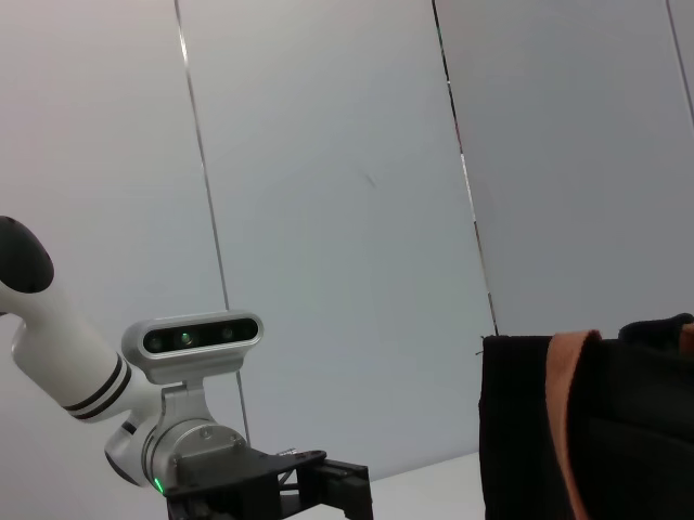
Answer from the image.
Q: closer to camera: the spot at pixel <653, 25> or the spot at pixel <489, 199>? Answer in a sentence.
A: Between the spot at pixel <653, 25> and the spot at pixel <489, 199>, the one that comes first in depth is the spot at pixel <653, 25>.
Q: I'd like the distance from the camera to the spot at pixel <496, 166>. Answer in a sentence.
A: From where the picture was taken, the spot at pixel <496, 166> is about 971 mm away.
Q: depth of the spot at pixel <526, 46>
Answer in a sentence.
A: The z-distance from the camera to the spot at pixel <526, 46> is 875 mm.
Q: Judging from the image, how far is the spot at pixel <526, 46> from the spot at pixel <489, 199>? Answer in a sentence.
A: The actual distance between the spot at pixel <526, 46> and the spot at pixel <489, 199> is close to 228 mm.
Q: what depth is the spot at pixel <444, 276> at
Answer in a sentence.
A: The camera sees the spot at pixel <444, 276> at a depth of 1001 mm.
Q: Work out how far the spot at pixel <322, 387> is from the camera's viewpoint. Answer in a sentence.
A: The camera sees the spot at pixel <322, 387> at a depth of 925 mm.
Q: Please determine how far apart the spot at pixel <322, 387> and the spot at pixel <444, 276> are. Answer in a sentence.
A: distance from the spot at pixel <322, 387> to the spot at pixel <444, 276> is roughly 250 mm
